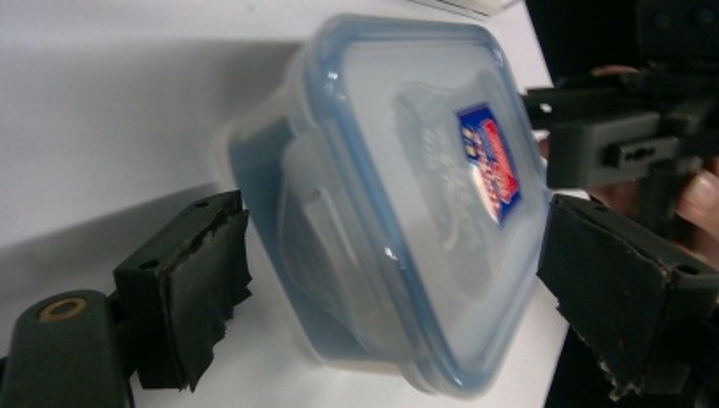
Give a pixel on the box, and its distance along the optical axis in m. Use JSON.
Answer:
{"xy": [399, 203], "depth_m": 0.081}

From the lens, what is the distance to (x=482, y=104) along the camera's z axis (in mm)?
130

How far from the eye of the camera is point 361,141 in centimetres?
7.6

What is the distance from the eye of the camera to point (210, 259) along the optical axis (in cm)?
7.0

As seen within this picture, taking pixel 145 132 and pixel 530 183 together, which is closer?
pixel 145 132

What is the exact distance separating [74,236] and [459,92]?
107 millimetres

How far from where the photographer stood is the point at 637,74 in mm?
193

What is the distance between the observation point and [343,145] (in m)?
0.07

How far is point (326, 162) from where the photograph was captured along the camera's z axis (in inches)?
2.95

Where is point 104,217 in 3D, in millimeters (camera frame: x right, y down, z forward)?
(-56, 3, 84)

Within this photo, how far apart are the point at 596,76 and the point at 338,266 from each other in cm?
21.0

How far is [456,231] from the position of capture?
96 mm

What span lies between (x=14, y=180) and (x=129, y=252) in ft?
0.08

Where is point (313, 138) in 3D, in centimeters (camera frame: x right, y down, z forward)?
(-0.9, -1.3, 7.5)

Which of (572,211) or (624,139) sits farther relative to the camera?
(624,139)

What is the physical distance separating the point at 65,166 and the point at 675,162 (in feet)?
0.65

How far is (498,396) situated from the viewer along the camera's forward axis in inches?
7.61

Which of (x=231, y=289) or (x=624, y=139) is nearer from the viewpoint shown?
(x=231, y=289)
